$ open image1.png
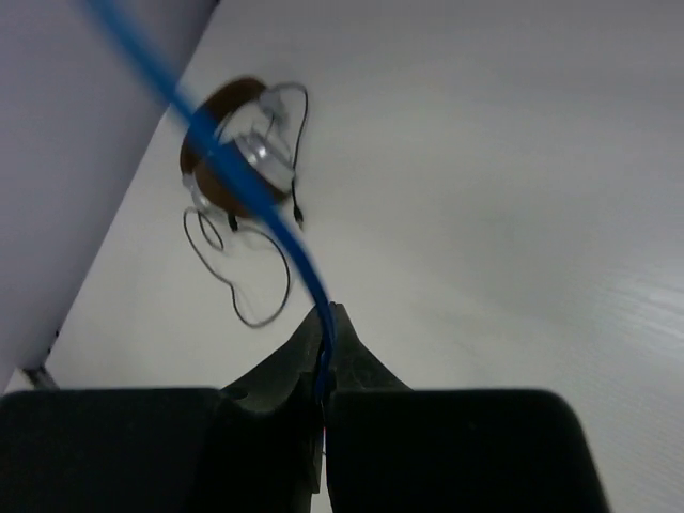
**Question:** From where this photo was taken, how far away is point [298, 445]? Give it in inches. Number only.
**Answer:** 2.0

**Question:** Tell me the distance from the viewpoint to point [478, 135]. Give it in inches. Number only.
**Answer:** 13.9

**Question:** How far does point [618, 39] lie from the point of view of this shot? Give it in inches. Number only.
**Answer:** 12.3

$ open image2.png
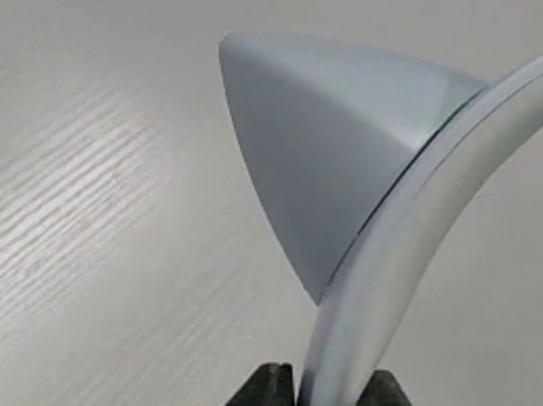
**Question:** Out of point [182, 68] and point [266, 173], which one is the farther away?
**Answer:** point [182, 68]

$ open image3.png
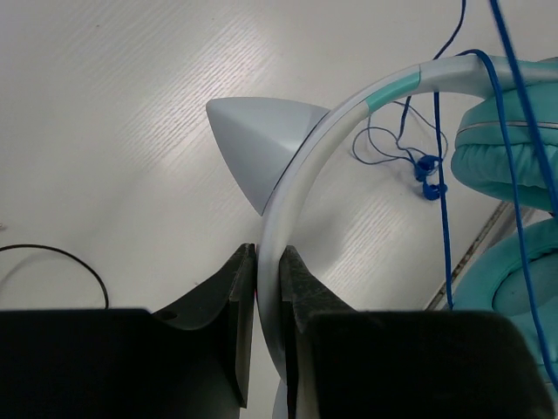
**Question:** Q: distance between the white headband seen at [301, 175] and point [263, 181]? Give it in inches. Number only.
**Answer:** 0.6

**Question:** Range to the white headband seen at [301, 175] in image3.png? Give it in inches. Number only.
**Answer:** 4.8

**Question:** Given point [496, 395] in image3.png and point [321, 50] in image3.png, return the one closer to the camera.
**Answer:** point [496, 395] in image3.png

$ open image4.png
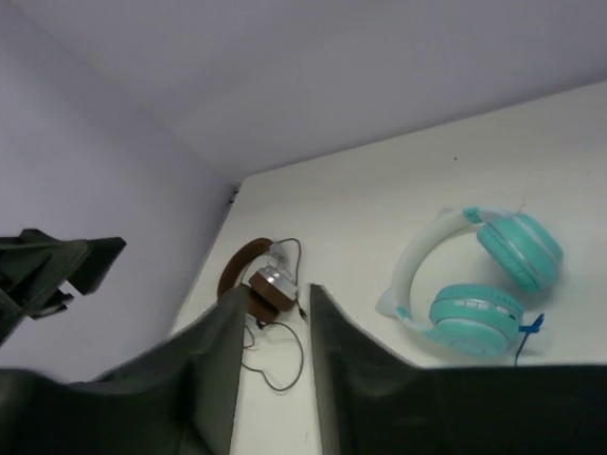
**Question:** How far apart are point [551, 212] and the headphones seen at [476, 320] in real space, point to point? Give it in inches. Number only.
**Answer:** 7.2

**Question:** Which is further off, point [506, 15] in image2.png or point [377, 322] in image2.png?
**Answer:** point [506, 15] in image2.png

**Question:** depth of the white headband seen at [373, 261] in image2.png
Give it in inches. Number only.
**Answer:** 5.0

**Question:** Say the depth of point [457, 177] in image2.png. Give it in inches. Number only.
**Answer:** 5.1

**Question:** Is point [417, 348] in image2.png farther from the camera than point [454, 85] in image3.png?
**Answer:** yes

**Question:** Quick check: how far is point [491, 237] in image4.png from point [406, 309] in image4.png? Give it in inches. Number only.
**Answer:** 5.8

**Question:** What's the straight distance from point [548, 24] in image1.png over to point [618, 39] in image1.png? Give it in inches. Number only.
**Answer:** 2.3

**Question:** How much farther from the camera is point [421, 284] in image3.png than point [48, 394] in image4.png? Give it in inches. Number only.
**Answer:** 12.3

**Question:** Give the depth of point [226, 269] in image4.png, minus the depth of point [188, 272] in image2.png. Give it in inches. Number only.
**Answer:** 15.9

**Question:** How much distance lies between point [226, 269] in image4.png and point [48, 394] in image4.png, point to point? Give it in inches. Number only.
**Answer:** 30.2

